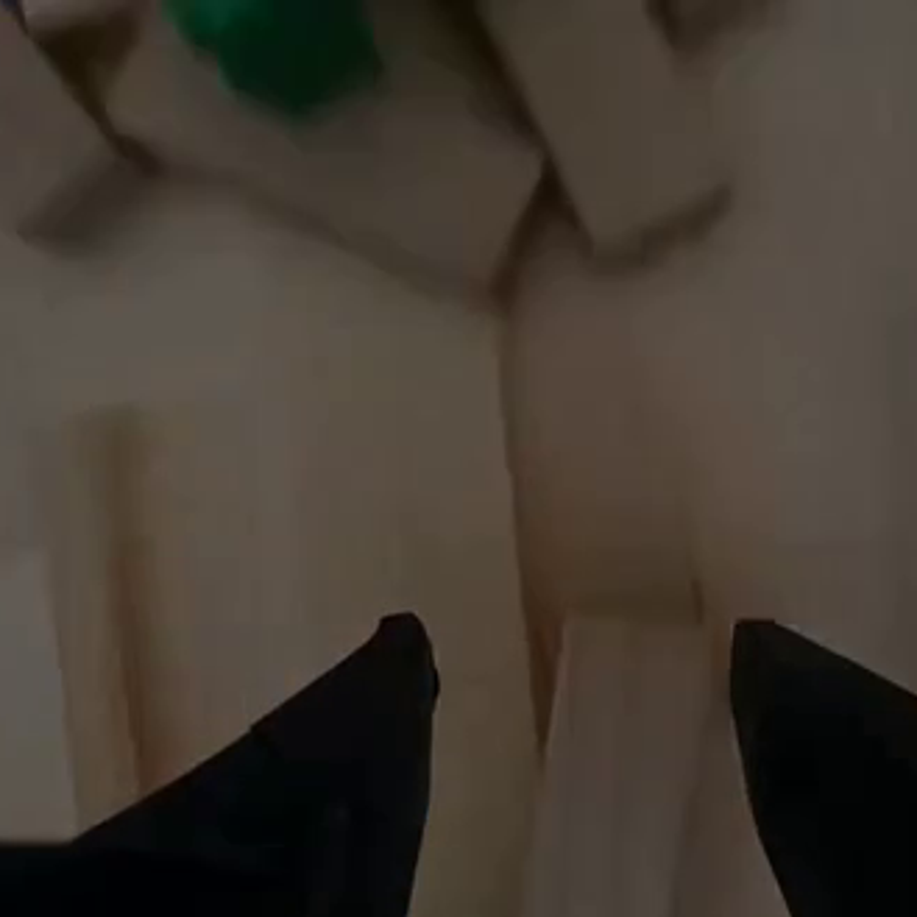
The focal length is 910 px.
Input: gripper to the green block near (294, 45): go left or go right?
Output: Relative to the end effector, the green block near (294, 45) falls on the left.
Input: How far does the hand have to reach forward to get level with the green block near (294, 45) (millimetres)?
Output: The forward offset of the green block near (294, 45) from the gripper's fingertips along the gripper's axis is 55 mm.
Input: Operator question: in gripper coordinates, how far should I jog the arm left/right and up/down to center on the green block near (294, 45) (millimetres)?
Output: The alignment correction needed for the green block near (294, 45) in gripper coordinates is 43 mm left and 75 mm up.
